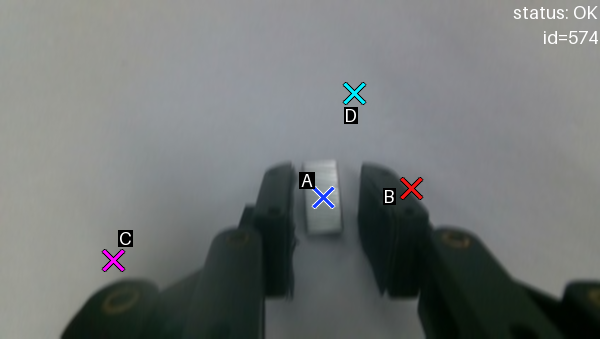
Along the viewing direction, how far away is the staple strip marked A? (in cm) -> 11.3 centimeters
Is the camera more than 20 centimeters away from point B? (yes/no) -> no
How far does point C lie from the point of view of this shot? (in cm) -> 11.6 centimeters
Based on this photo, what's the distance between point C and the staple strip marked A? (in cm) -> 8.3 centimeters
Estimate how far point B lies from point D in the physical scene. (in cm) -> 4.3 centimeters
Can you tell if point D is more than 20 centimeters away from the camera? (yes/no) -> no
